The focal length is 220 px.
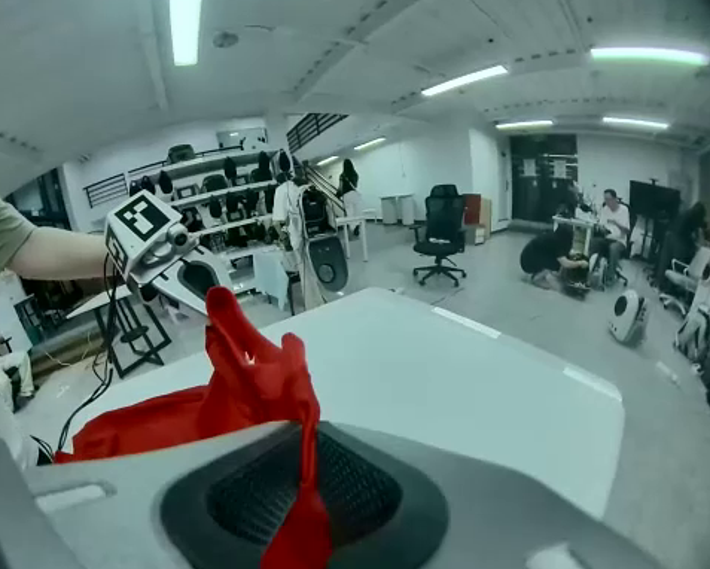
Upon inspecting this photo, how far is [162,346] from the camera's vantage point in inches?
70.56

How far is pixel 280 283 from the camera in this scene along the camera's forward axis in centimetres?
210.8

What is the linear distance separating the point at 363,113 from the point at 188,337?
468.0 centimetres

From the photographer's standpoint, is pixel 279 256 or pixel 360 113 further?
pixel 360 113

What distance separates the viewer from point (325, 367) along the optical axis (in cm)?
36.4

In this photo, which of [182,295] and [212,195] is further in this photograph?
[212,195]

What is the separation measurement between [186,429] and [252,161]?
3251mm

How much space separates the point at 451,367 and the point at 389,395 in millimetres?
119

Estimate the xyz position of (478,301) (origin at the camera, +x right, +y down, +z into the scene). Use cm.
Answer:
(130.1, 15.4, 230.4)

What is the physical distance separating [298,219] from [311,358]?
5.390ft

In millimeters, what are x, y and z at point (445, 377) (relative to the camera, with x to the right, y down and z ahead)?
(143, 138, 326)

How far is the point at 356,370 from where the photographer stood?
355mm

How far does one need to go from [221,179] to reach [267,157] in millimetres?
653

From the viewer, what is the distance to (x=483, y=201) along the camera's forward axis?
466.5 centimetres

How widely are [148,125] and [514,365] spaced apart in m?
4.110

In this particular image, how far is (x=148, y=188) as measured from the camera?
70.44 inches

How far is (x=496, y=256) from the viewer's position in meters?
3.705

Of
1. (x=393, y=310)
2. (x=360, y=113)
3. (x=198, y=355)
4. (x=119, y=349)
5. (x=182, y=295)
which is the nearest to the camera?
(x=182, y=295)

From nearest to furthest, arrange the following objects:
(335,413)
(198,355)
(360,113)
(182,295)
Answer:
1. (182,295)
2. (335,413)
3. (198,355)
4. (360,113)

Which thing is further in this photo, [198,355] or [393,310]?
[393,310]

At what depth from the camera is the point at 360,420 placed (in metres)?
0.261

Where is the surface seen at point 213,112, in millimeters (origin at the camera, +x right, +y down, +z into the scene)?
(-1859, -2565, 2457)

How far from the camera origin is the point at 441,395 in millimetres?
294
